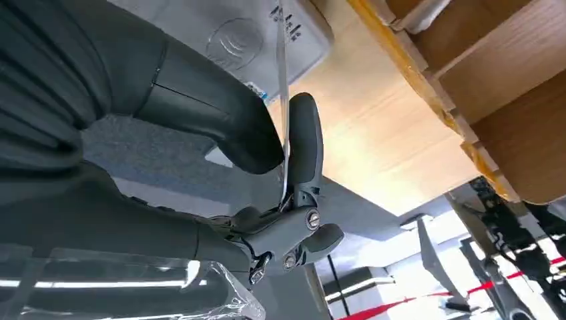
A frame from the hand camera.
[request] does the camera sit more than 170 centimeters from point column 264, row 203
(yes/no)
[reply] No
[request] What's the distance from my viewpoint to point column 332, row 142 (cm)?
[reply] I'd say 30.7 centimeters.
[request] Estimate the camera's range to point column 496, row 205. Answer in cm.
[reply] Close to 161.7 centimeters.
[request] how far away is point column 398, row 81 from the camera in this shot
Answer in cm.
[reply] Depth: 26.1 centimeters.
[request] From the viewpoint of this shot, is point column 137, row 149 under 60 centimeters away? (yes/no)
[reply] No
